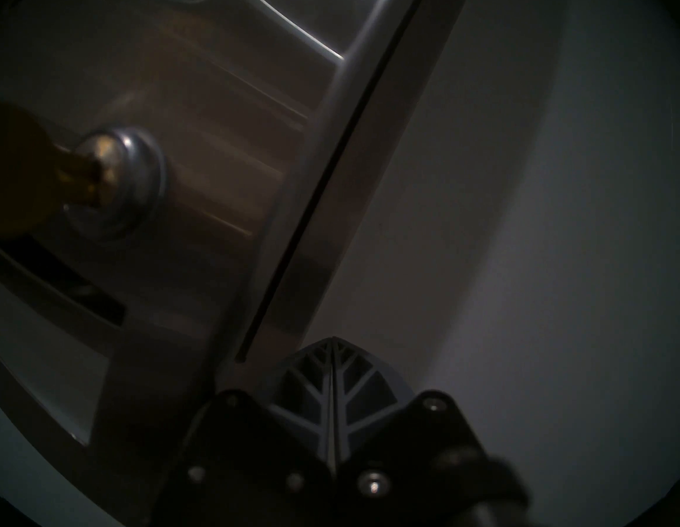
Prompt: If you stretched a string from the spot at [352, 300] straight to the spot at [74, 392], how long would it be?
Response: Somewhere around 7.2in.

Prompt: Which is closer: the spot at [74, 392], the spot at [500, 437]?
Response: The spot at [74, 392] sits closer.

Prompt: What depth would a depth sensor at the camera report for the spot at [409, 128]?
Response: I'd estimate 6.2in.

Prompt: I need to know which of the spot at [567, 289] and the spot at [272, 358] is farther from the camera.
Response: The spot at [567, 289] is the more distant one.

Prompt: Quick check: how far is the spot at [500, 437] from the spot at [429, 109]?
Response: I get 8.6in.

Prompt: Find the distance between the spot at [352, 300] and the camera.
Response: I'd estimate 6.3in.

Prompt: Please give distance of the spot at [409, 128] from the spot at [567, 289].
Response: It's about 5.9in.

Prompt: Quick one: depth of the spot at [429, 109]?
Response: About 6.2in from the camera.

